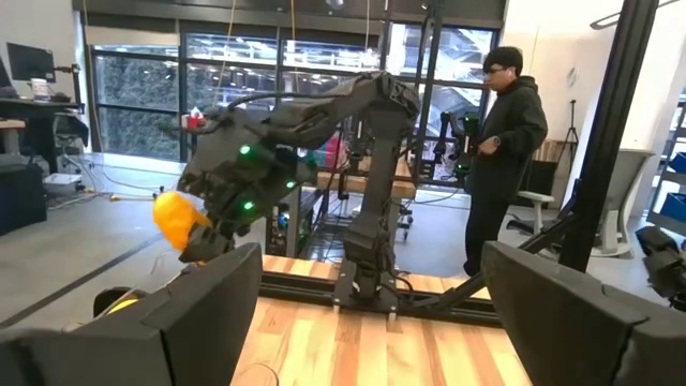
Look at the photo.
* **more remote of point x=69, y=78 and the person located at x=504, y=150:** point x=69, y=78
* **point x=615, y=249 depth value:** 199 centimeters
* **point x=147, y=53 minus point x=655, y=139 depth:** 135 centimeters
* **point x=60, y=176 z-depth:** 376 centimeters
